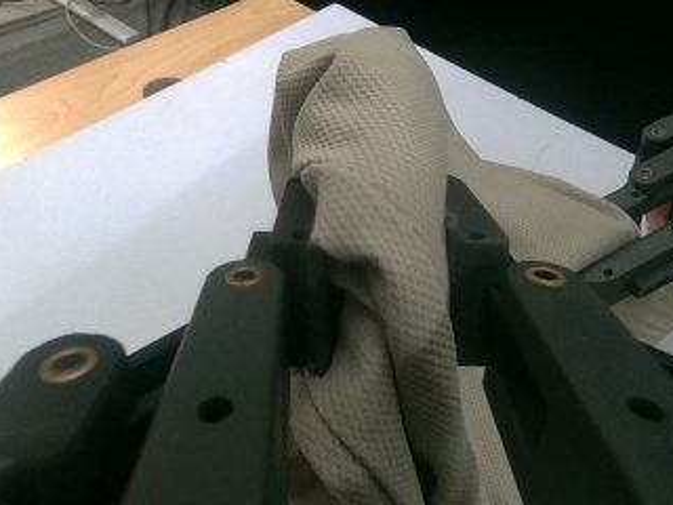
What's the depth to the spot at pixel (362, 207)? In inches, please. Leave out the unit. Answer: 3.2
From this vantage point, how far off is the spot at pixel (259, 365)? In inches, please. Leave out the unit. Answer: 2.3
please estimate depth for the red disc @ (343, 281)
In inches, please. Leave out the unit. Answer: Not visible
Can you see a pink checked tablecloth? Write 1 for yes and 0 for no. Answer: 0
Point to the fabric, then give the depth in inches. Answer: (371, 211), 3.2 inches
